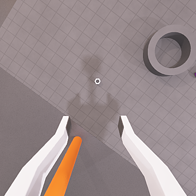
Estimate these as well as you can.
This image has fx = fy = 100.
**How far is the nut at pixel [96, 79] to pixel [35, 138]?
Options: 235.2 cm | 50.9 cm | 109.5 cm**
109.5 cm

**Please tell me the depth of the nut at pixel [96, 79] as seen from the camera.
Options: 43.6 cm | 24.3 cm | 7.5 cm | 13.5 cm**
24.3 cm

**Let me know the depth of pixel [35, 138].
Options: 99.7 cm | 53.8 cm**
99.7 cm

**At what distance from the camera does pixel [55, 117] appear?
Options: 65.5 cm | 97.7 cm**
97.7 cm

